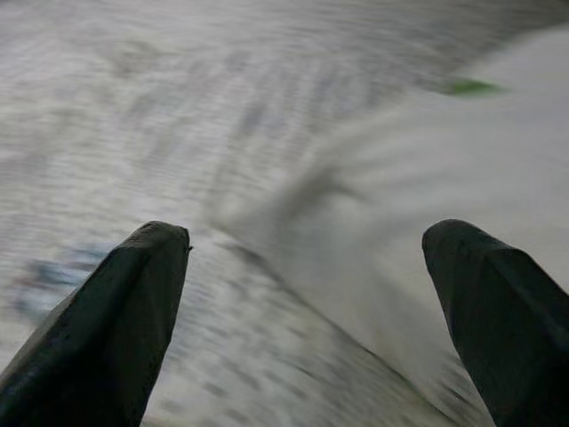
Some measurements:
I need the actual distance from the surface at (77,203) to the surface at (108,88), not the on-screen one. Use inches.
9.4 in
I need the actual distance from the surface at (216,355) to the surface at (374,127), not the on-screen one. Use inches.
7.3 in
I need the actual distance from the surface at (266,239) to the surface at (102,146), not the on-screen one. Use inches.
10.1 in
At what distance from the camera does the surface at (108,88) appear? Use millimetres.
510 mm
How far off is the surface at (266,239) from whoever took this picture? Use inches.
10.6 in
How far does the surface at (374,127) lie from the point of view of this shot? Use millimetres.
236 mm
